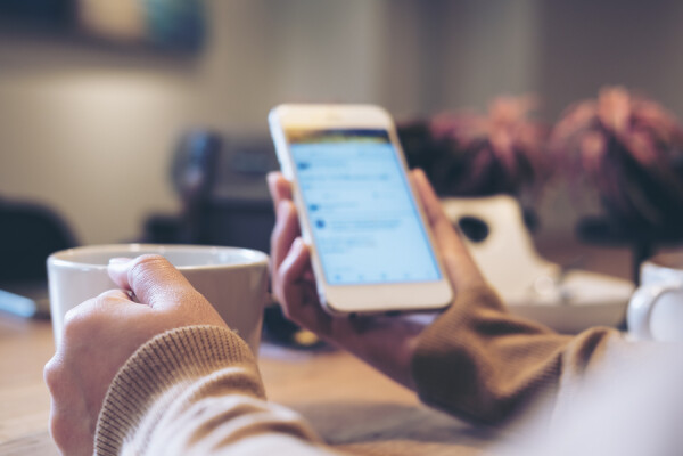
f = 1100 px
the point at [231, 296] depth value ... 496 millimetres
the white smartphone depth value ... 610 millimetres
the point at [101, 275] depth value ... 477 millimetres
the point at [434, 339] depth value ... 569 millimetres
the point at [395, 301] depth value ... 586 millimetres
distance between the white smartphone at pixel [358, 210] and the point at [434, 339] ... 88 millimetres
